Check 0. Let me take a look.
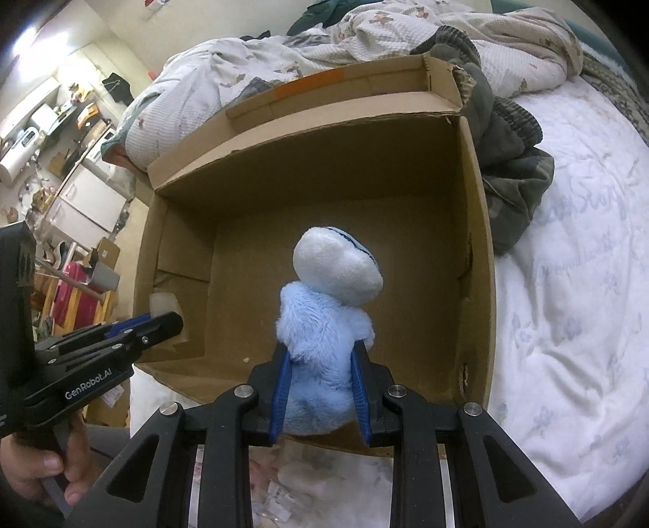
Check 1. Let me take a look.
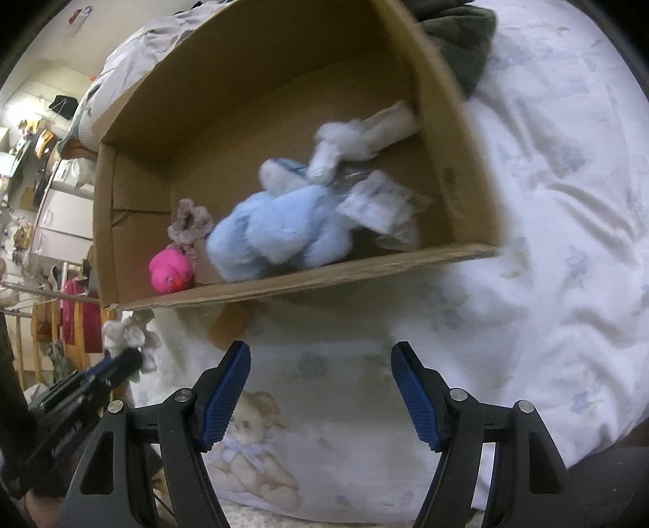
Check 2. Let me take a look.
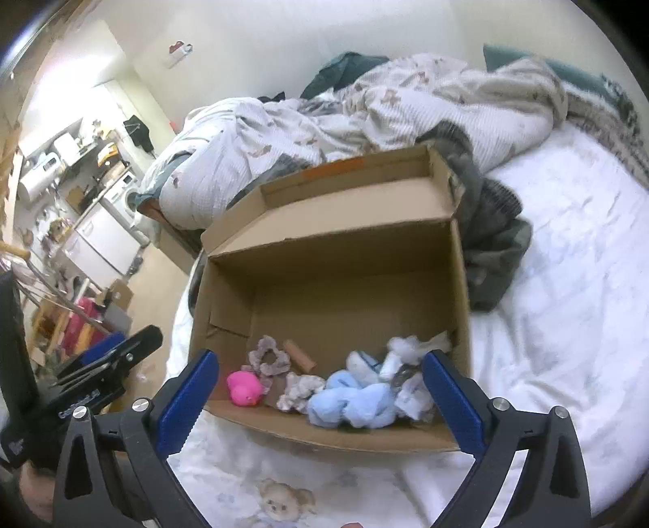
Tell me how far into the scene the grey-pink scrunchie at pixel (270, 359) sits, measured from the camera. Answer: ~32cm
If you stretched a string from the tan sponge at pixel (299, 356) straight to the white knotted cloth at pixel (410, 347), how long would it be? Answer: ~14cm
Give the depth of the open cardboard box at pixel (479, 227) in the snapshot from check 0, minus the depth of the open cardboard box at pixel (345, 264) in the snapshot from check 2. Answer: -18cm
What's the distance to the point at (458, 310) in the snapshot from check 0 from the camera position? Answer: ~17cm
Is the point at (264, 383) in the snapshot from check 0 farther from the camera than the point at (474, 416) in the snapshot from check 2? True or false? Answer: true
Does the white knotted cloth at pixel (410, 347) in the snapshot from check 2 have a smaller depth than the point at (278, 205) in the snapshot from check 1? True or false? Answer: false
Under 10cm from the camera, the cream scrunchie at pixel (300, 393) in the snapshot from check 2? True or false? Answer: false
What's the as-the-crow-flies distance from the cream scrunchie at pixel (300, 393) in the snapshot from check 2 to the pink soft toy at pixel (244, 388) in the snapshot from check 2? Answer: ~7cm
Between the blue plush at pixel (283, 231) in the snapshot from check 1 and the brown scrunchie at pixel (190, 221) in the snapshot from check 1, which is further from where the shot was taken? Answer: the brown scrunchie
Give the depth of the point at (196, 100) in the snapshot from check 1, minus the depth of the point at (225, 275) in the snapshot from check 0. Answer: -11cm
